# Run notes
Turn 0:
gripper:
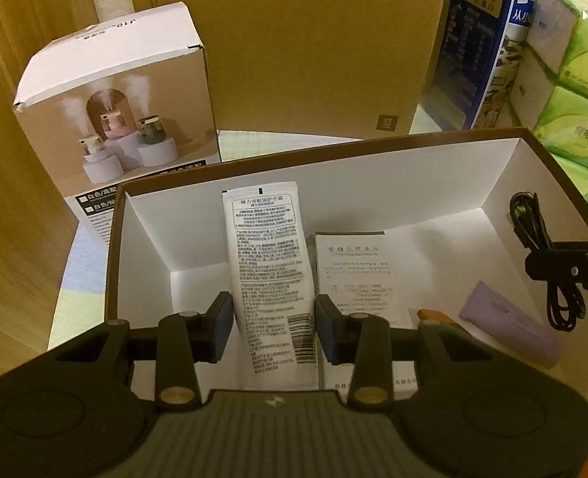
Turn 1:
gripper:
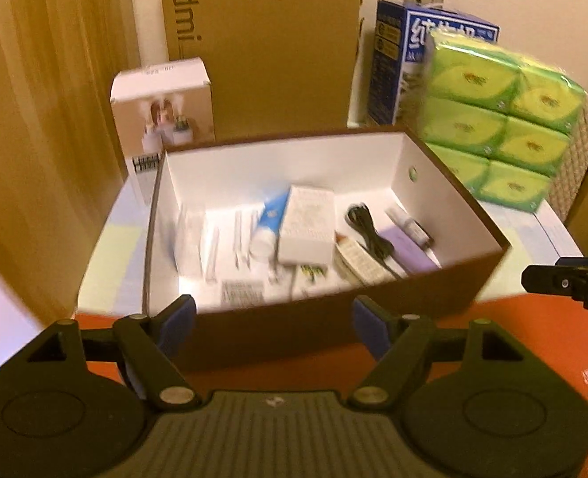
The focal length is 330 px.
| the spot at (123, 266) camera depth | 15.5 in. |
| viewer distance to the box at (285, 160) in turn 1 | 17.1 in. |
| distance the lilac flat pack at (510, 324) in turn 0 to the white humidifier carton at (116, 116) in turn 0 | 13.8 in. |
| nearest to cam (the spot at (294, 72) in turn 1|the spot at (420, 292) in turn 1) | The spot at (420, 292) in turn 1. |
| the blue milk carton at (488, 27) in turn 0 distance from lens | 10.1 in. |
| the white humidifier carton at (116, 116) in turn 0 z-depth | 7.0 in. |
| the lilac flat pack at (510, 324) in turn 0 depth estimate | 9.6 in. |
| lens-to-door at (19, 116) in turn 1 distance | 8.9 in. |
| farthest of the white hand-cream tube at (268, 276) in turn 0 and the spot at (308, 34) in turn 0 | The spot at (308, 34) in turn 0. |
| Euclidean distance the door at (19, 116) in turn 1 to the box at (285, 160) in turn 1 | 13.1 in. |
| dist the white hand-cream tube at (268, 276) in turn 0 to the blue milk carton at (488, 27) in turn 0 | 13.6 in. |
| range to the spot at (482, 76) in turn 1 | 14.3 in. |
